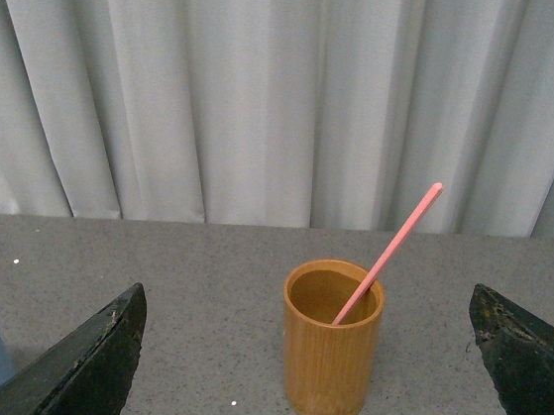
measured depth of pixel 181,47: 51.4 cm
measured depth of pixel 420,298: 50.3 cm
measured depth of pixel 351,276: 35.5 cm
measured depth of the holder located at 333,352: 30.7 cm
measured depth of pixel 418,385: 39.6 cm
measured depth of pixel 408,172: 63.9 cm
